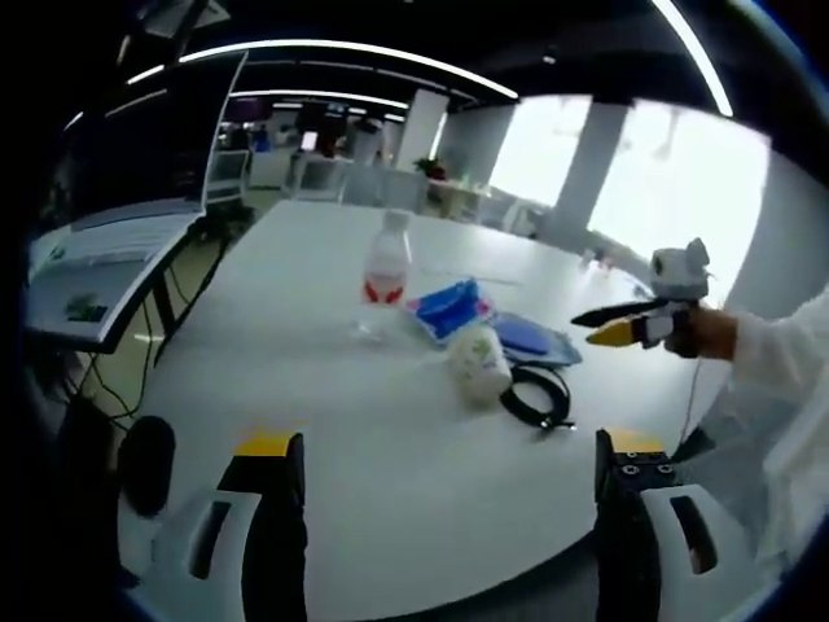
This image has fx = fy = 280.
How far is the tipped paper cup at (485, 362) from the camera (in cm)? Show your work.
Physical span ≈ 6.3 cm
Edges: (456, 375), (504, 355)
Span in pixels = √((504 - 456)² + (375 - 355)²) = 52 px
Depth = focal length × physical span / span in pixels = 280 × 6.3 / 52 = 33.9 cm
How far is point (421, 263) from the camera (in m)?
0.659
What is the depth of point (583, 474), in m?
0.260
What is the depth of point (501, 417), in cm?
31.6
